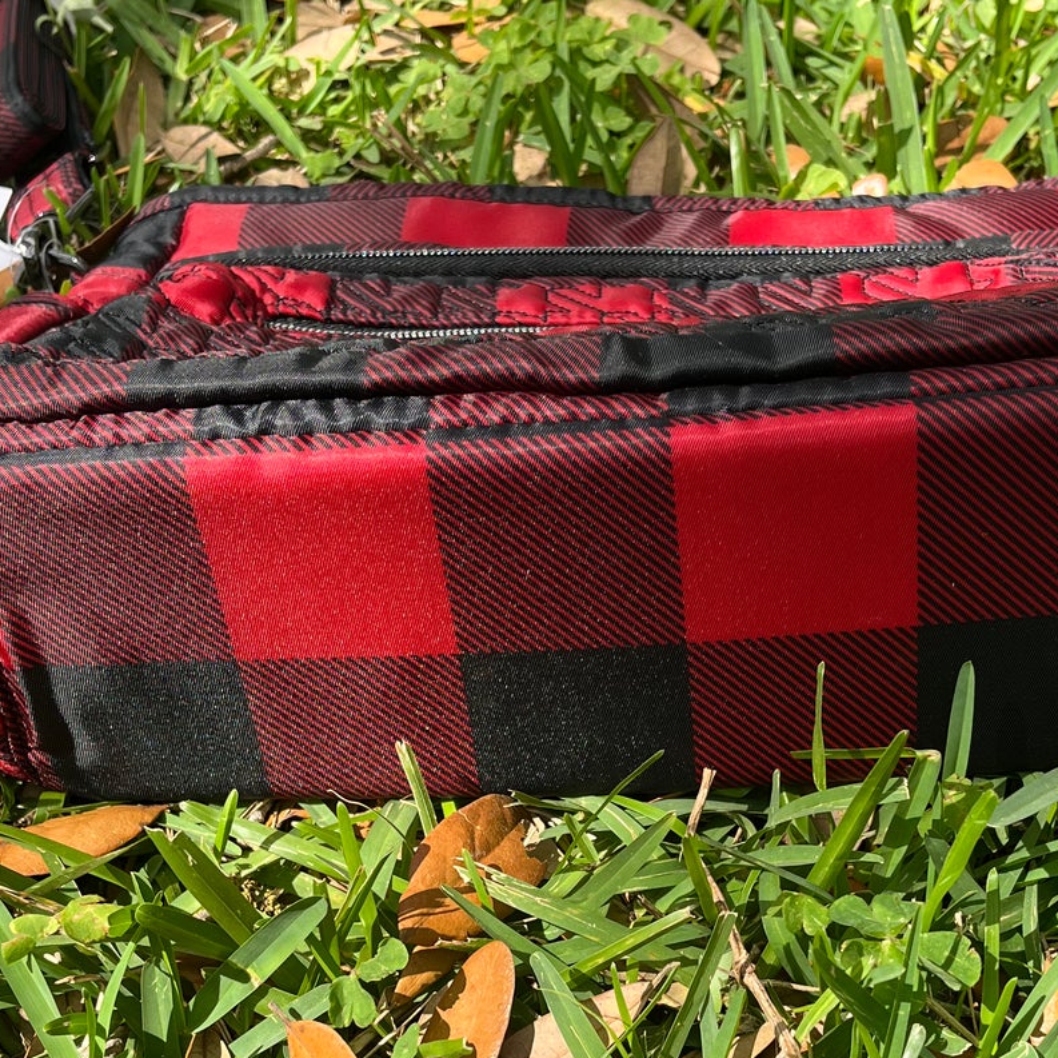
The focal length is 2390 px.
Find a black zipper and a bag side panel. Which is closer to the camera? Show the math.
Black zipper: at (619, 258), depth: about 50.8 cm
Bag side panel: at (653, 579), depth: about 44.6 cm
Compare the depths: 44.6 < 50.8
Closer to the camera: bag side panel
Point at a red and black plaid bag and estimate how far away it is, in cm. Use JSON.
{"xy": [619, 499], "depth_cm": 43.8}
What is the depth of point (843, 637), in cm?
45.4
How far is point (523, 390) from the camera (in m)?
0.45
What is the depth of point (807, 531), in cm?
44.1
